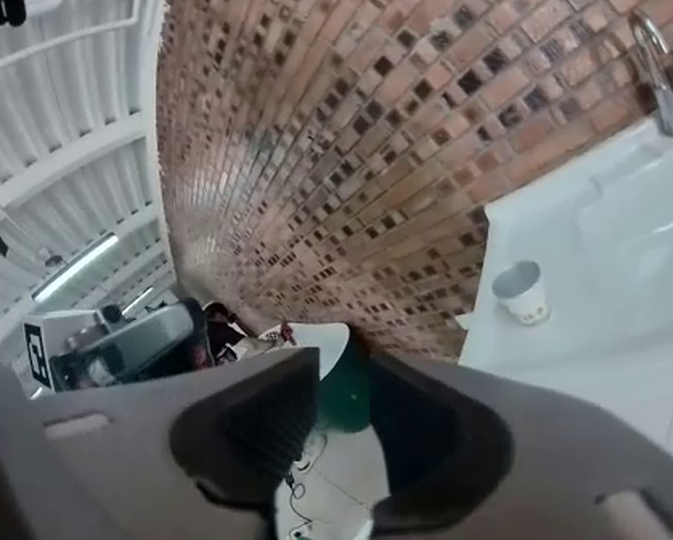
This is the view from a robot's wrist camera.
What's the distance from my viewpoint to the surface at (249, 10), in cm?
about 51 centimetres
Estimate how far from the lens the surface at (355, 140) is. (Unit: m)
about 0.68 metres
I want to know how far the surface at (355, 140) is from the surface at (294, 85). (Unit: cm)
about 28 centimetres
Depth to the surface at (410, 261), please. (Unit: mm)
about 904 millimetres
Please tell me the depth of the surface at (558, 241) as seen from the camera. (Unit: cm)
about 38 centimetres
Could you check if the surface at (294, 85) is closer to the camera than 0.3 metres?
no
